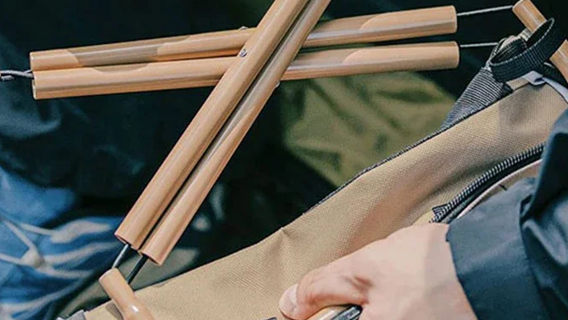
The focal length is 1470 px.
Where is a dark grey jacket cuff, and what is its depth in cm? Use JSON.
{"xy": [504, 282], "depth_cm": 75.5}
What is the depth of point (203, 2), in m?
1.102
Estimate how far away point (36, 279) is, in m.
1.091
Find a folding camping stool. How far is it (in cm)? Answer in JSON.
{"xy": [229, 301], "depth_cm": 85.0}
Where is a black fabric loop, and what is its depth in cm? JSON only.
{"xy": [528, 53], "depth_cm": 83.1}
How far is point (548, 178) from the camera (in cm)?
75.4
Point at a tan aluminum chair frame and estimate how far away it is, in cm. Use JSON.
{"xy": [260, 41], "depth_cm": 82.5}
